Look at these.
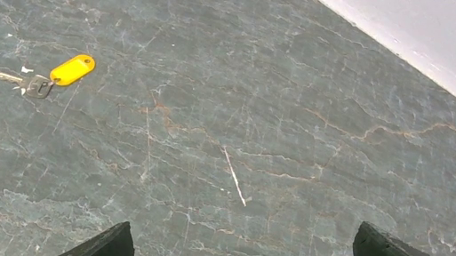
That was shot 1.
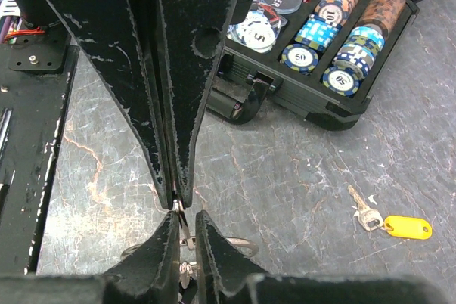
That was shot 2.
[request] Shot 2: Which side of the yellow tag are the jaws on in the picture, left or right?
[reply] left
